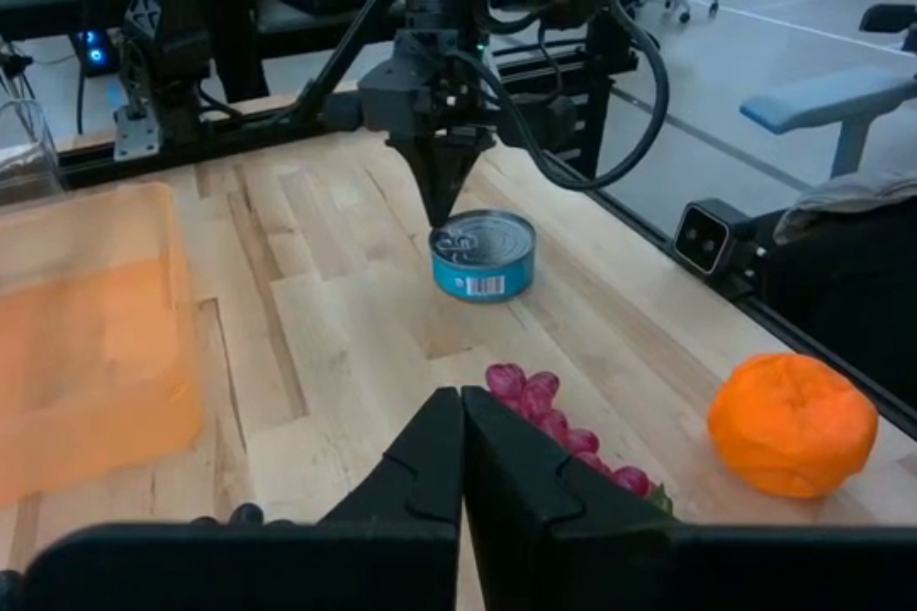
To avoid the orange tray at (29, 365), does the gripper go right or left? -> right
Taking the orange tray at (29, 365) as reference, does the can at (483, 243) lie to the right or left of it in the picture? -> right
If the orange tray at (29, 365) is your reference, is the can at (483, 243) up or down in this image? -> up
